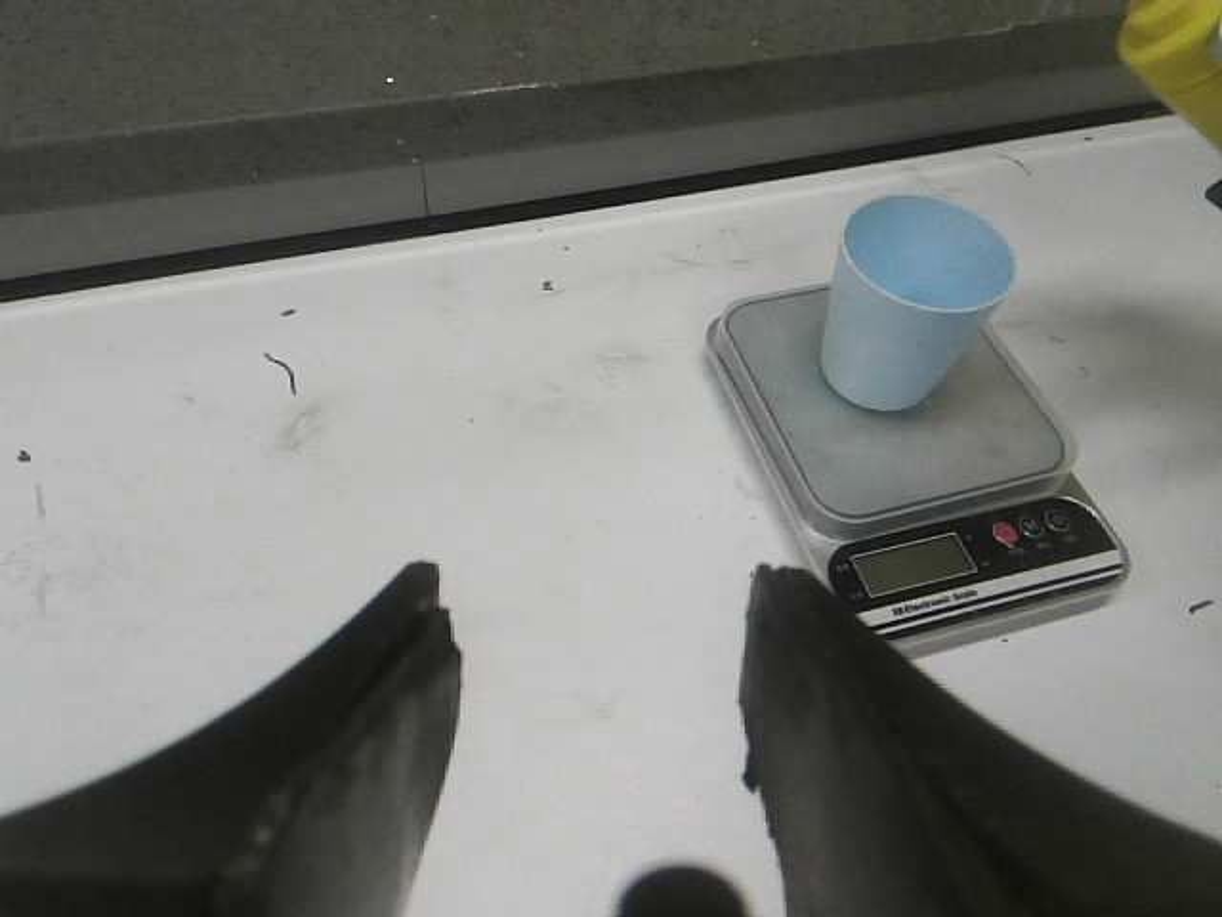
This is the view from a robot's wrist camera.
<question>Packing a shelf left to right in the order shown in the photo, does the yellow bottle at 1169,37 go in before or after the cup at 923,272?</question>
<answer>after</answer>
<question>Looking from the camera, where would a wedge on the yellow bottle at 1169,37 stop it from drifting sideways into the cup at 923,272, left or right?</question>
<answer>left</answer>
